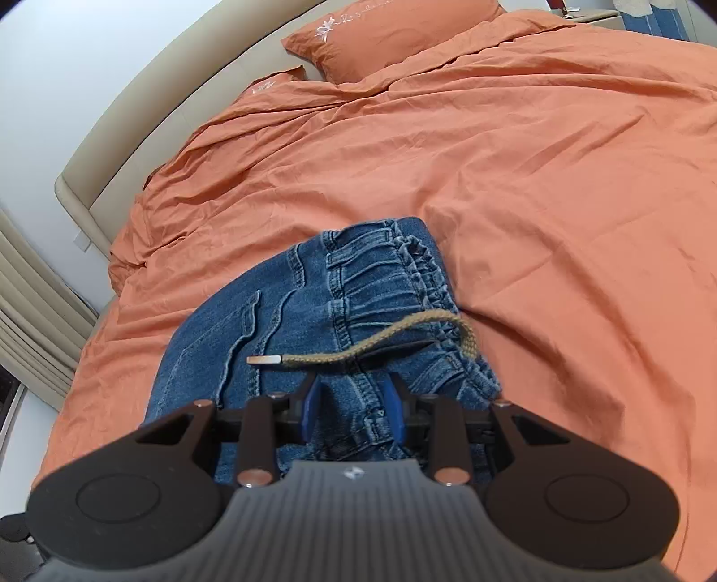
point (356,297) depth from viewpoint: 211 mm.
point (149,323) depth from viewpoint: 488 mm.
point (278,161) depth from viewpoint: 705 mm.
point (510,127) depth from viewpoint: 288 mm.
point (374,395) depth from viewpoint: 145 mm.
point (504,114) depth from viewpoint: 313 mm.
